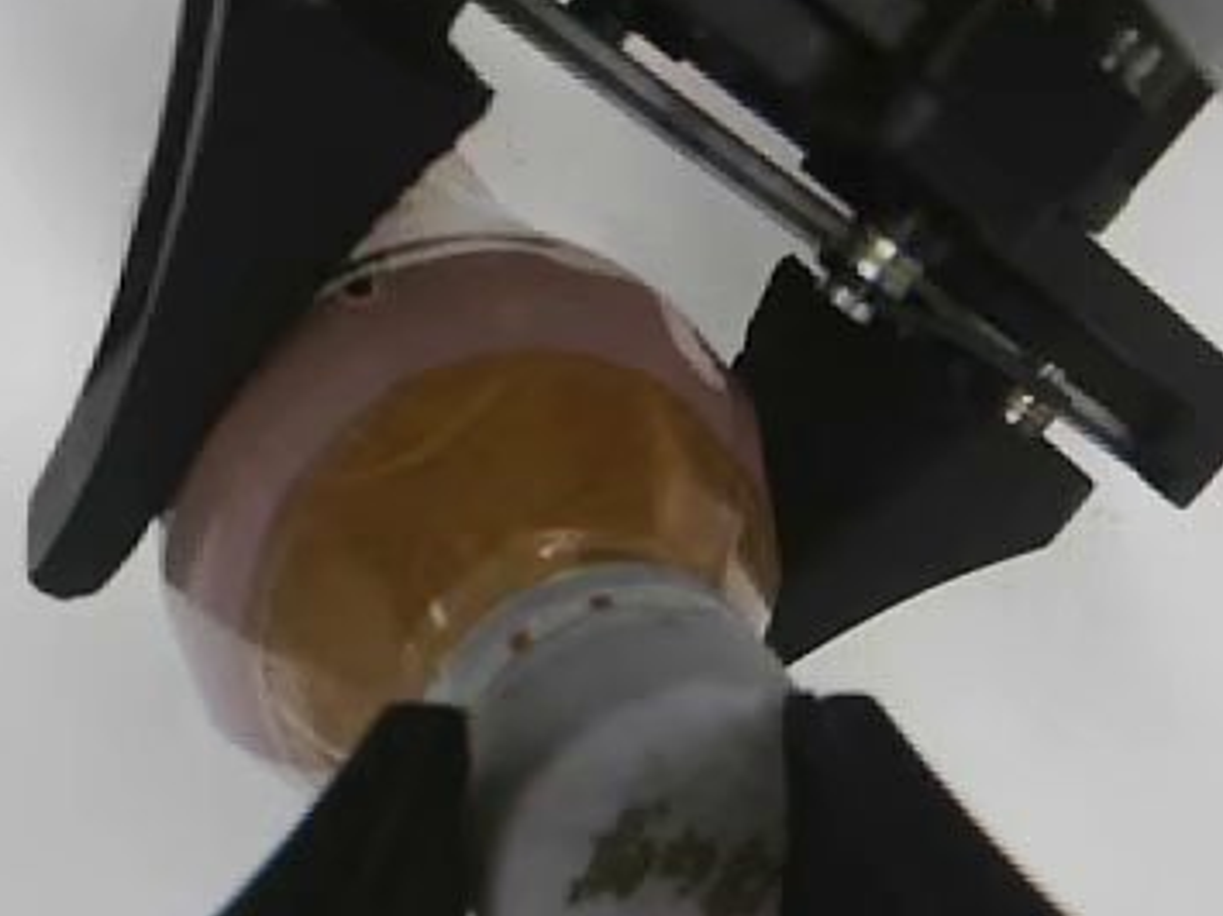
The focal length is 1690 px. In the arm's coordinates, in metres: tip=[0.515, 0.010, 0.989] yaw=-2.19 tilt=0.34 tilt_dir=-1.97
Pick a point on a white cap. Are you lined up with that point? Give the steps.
White cap: at (639, 855)
Spot straight below the gripper: (636, 824)
Gap right in the picture: about -0.001 m
Gap up in the picture: about -0.001 m
Picture right, in the arm's axes = (cos(yaw), sin(yaw)) = (cos(-2.19), sin(-2.19)) = (-0.580, -0.814)
Picture up, in the arm's axes = (-sin(yaw), cos(yaw)) = (0.814, -0.580)
Move = gap right * picture right + gap up * picture up = -0.001 * (-0.580, -0.814) + (-0.001) * (0.814, -0.580) = (0.000, 0.001) m
Goal = tip + move = (0.515, 0.010) + (0.000, 0.001) = (0.515, 0.011) m
Distance to move = sqrt(0.000^2 + 0.001^2) = 0.001 m
Lined up (within 0.02 m)? 0.001 < 0.02, so yes
